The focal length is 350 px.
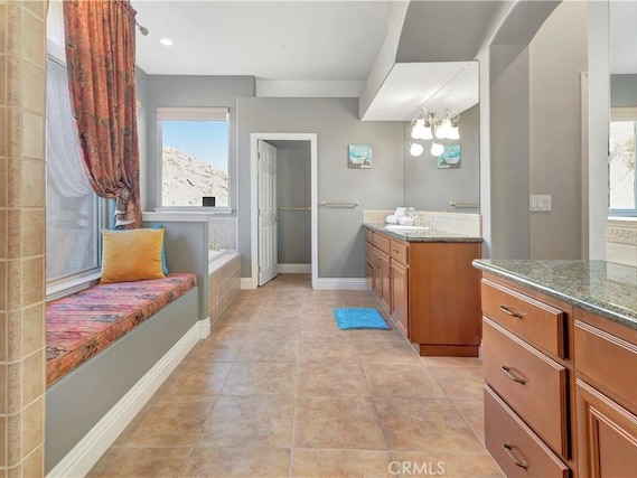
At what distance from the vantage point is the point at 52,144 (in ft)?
7.28

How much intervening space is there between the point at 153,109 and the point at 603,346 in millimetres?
5198

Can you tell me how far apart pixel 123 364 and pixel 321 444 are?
103 centimetres

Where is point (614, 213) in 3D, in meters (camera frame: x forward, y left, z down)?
(1.45, -1.19, -0.10)

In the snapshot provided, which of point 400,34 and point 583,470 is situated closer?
point 583,470

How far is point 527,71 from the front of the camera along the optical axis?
244cm

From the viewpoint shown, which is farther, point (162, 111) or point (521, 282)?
point (162, 111)

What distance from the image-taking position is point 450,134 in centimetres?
331

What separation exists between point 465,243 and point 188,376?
2.09 meters

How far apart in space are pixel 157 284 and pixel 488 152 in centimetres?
247

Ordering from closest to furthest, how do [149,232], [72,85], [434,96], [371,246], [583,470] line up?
[583,470], [72,85], [149,232], [434,96], [371,246]

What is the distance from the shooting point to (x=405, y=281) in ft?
8.81

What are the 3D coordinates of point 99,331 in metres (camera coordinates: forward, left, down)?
(1.54, 0.96, 0.41)

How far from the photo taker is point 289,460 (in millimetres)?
1483

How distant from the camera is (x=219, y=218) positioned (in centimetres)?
479

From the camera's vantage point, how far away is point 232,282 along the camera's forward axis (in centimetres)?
417

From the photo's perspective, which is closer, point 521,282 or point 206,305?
point 521,282

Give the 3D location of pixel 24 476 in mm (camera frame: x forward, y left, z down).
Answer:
(1051, 887, 715)

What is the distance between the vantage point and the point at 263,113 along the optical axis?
4.68m

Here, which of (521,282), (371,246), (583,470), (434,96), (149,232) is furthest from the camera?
(371,246)

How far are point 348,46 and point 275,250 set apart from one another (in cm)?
314

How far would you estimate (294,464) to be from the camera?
146cm

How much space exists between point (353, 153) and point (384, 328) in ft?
8.14
